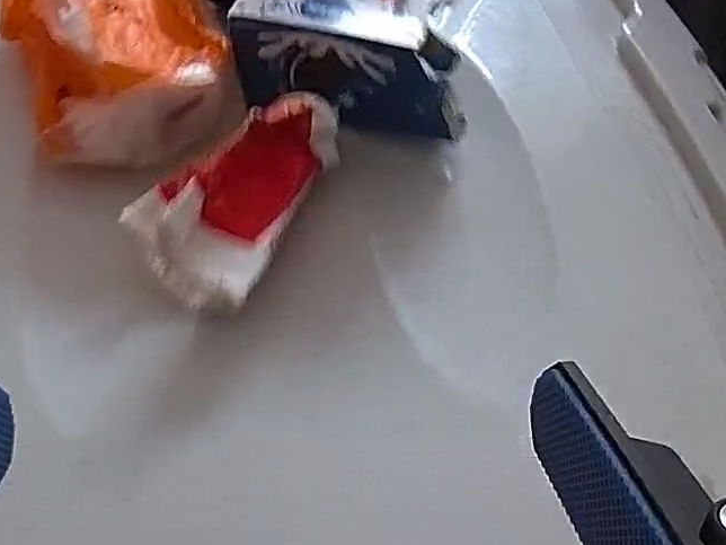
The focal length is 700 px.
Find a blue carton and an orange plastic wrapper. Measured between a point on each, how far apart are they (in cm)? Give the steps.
Blue carton: at (325, 19), depth ≈ 23.0 cm
Orange plastic wrapper: at (125, 55), depth ≈ 23.8 cm
Offset in the image plane ≈ 7.0 cm
Depth offset = 23.8 - 23.0 = 0.8 cm
Distance = sqrt(offset in the image plane^2 + depth offset^2) = sqrt(7.0^2 + 0.8^2) = 7.0 cm
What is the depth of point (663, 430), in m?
0.18
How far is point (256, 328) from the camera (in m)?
0.20
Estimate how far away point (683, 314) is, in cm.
20.3
